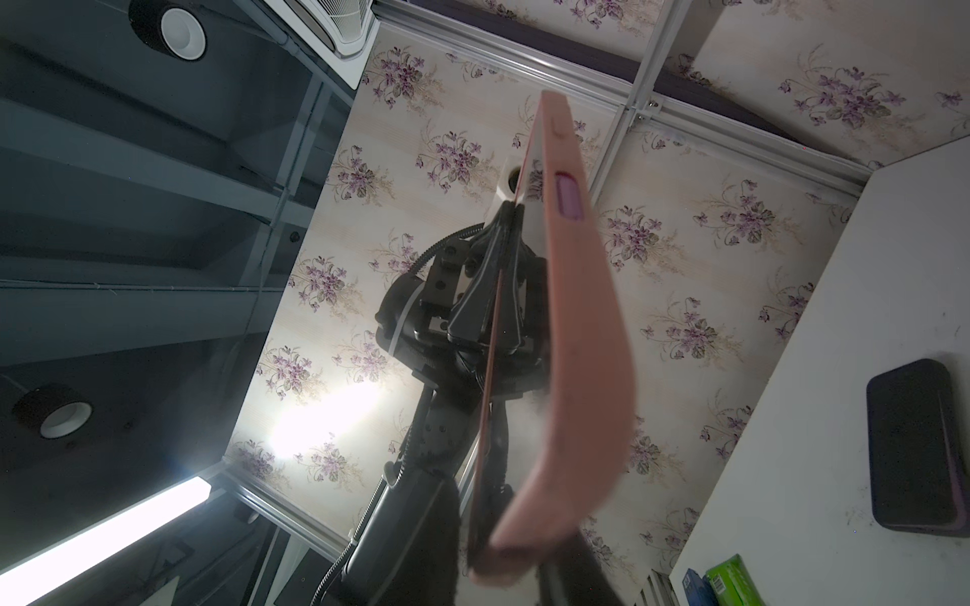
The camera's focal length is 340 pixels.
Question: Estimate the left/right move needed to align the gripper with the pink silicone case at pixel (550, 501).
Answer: 0.4 in to the right

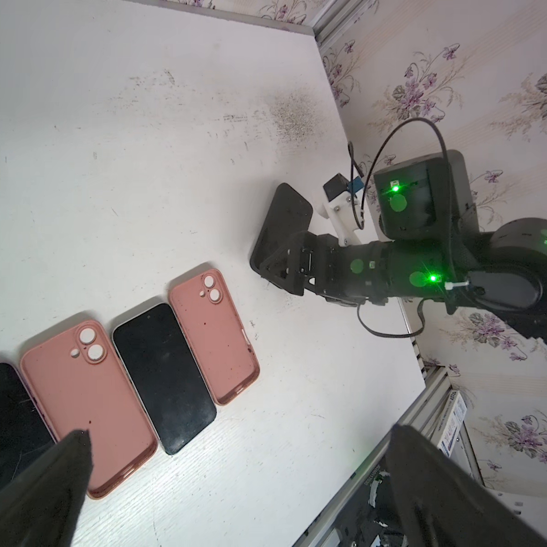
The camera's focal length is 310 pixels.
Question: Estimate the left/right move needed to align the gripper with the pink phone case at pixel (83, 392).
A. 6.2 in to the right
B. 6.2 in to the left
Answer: B

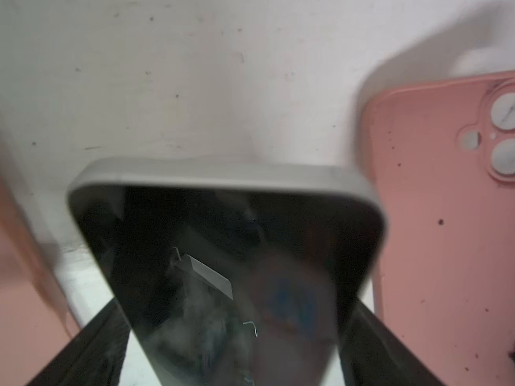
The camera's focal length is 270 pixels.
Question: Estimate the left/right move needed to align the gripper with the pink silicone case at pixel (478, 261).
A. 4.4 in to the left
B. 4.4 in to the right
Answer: B

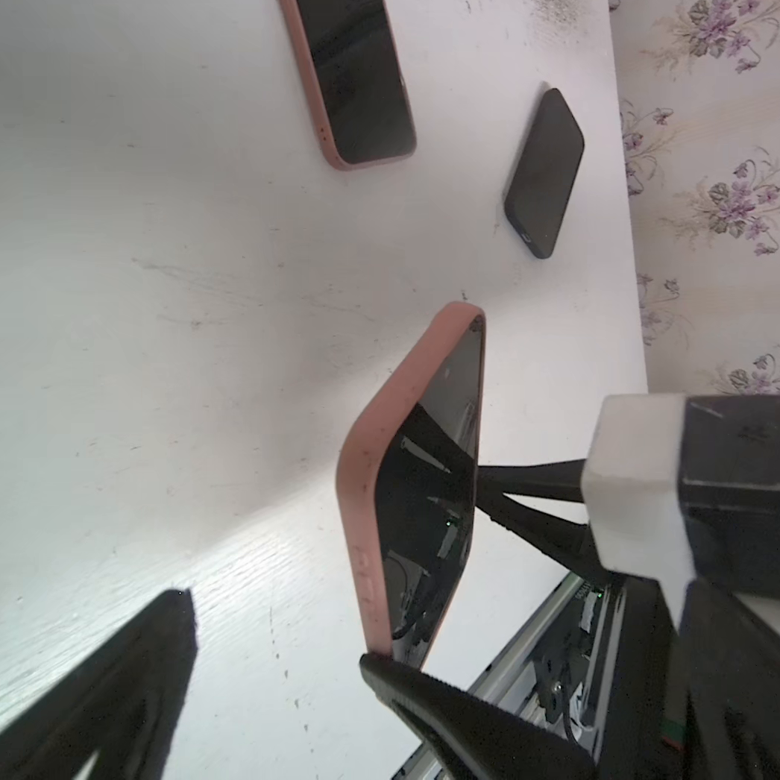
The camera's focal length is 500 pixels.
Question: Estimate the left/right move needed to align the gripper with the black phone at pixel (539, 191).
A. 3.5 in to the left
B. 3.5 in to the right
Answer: B

